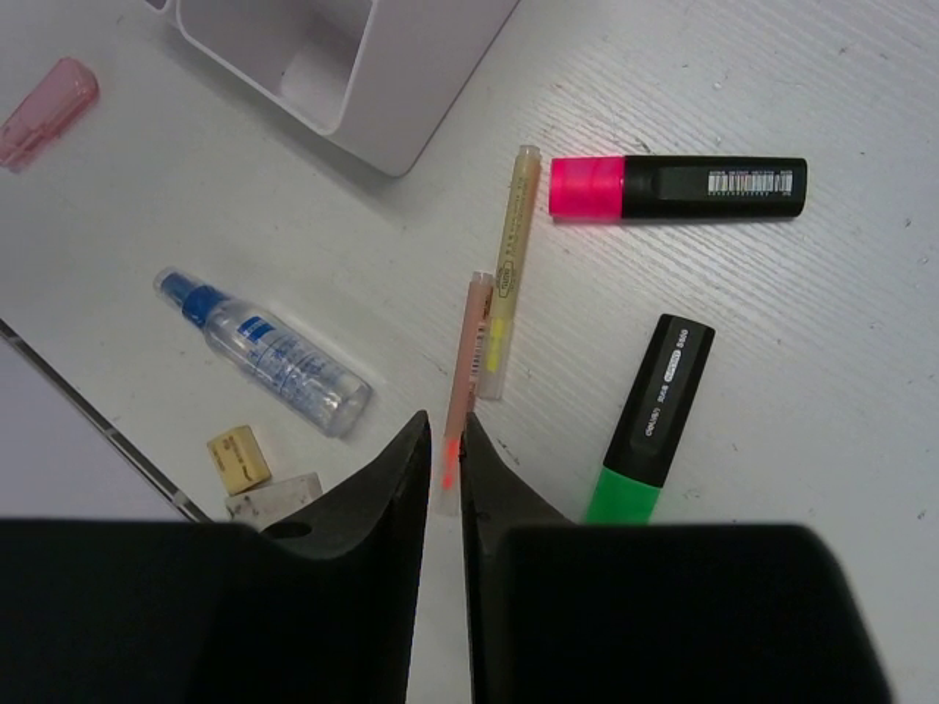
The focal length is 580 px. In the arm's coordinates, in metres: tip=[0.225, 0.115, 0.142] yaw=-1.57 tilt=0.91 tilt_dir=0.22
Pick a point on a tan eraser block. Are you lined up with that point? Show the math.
Tan eraser block: pixel (239, 456)
Where the gripper would land, going straight down: (532, 393)
Offset right in the image ≈ -0.157 m
Offset up in the image ≈ -0.037 m
Image right, in the arm's axes = (cos(yaw), sin(yaw)) = (cos(-1.57), sin(-1.57)) = (0.001, -1.000)
Image up, in the arm's axes = (-sin(yaw), cos(yaw)) = (1.000, 0.001)
Move = offset right × image right + offset up × image up = -0.157 × (0.001, -1.000) + (-0.037) × (1.000, 0.001) = (-0.037, 0.157) m
Target = tip + move = (0.225, 0.115) + (-0.037, 0.157) = (0.188, 0.272) m
Distance to move = √((-0.037)² + 0.157²) = 0.161 m
Lined up (within 0.02 m)? 0.161 ≥ 0.02, so no
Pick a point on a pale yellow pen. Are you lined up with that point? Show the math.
Pale yellow pen: pixel (511, 264)
Where the gripper would land, going straight down: (532, 393)
Offset right in the image ≈ -0.008 m
Offset up in the image ≈ 0.061 m
Image right, in the arm's axes = (cos(yaw), sin(yaw)) = (cos(-1.57), sin(-1.57)) = (0.001, -1.000)
Image up, in the arm's axes = (-sin(yaw), cos(yaw)) = (1.000, 0.001)
Move = offset right × image right + offset up × image up = -0.008 × (0.001, -1.000) + 0.061 × (1.000, 0.001) = (0.061, 0.008) m
Target = tip + move = (0.225, 0.115) + (0.061, 0.008) = (0.286, 0.123) m
Distance to move = √(0.061² + 0.008²) = 0.062 m
Lined up (within 0.02 m)? 0.062 ≥ 0.02, so no
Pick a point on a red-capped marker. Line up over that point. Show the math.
Red-capped marker: pixel (678, 187)
Where the gripper would land, going straight down: (532, 393)
Offset right in the image ≈ 0.065 m
Offset up in the image ≈ 0.090 m
Image right, in the arm's axes = (cos(yaw), sin(yaw)) = (cos(-1.57), sin(-1.57)) = (0.001, -1.000)
Image up, in the arm's axes = (-sin(yaw), cos(yaw)) = (1.000, 0.001)
Move = offset right × image right + offset up × image up = 0.065 × (0.001, -1.000) + 0.090 × (1.000, 0.001) = (0.090, -0.065) m
Target = tip + move = (0.225, 0.115) + (0.090, -0.065) = (0.315, 0.050) m
Distance to move = √(0.090² + (-0.065)²) = 0.111 m
Lined up before moving (within 0.02 m)? 0.111 ≥ 0.02, so no
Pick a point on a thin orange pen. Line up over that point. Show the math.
Thin orange pen: pixel (473, 345)
Where the gripper would land, going straight down: (532, 393)
Offset right in the image ≈ -0.027 m
Offset up in the image ≈ 0.023 m
Image right, in the arm's axes = (cos(yaw), sin(yaw)) = (cos(-1.57), sin(-1.57)) = (0.001, -1.000)
Image up, in the arm's axes = (-sin(yaw), cos(yaw)) = (1.000, 0.001)
Move = offset right × image right + offset up × image up = -0.027 × (0.001, -1.000) + 0.023 × (1.000, 0.001) = (0.023, 0.027) m
Target = tip + move = (0.225, 0.115) + (0.023, 0.027) = (0.248, 0.142) m
Distance to move = √(0.023² + 0.027²) = 0.035 m
Lined up before moving (within 0.02 m)? 0.035 ≥ 0.02, so no
